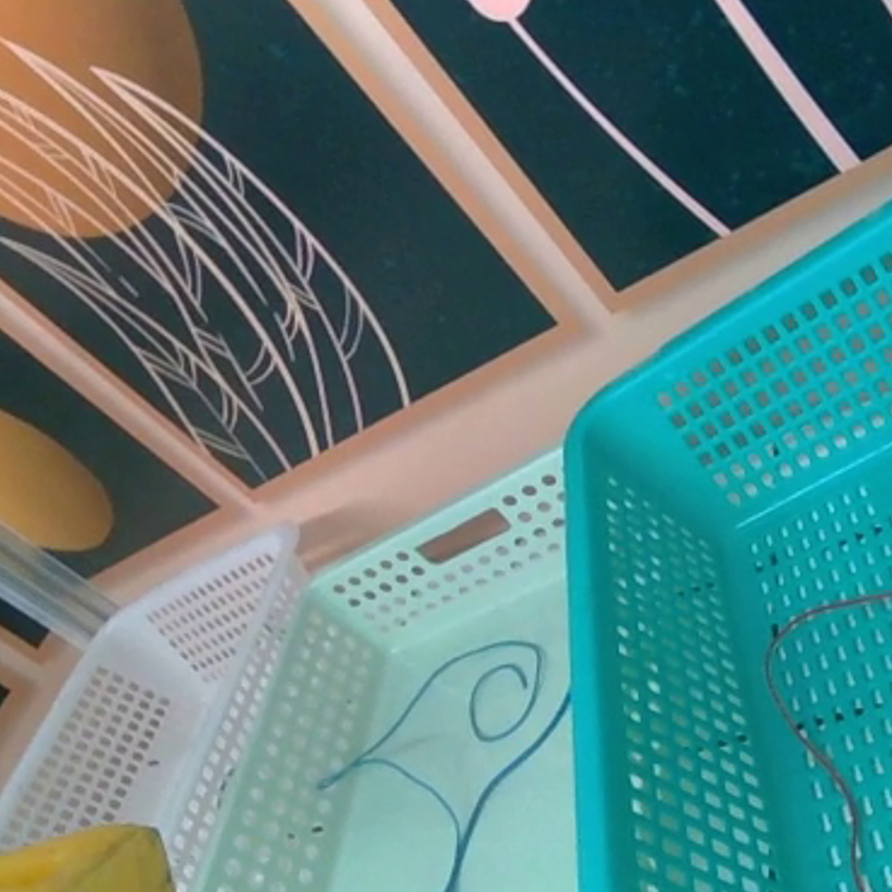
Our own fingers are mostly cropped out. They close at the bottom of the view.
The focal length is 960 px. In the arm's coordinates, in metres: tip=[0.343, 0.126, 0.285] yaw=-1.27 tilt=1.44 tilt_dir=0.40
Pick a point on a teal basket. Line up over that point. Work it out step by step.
Teal basket: at (634, 726)
Spot straight below the gripper: below the picture
Error right in the picture ~ -0.092 m
Error up in the picture ~ 0.193 m
Picture right, in the arm's axes = (cos(yaw), sin(yaw)) = (cos(-1.27), sin(-1.27)) = (0.296, -0.955)
Picture up, in the arm's axes = (-sin(yaw), cos(yaw)) = (0.955, 0.296)
Move = error right * picture right + error up * picture up = -0.092 * (0.296, -0.955) + 0.193 * (0.955, 0.296) = (0.157, 0.145) m
Goal = tip + move = (0.343, 0.126) + (0.157, 0.145) = (0.500, 0.271) m
Length of the move = sqrt(0.157**2 + 0.145**2) = 0.214 m
Lined up before moving (within 0.02 m)? 0.214 >= 0.02, so no
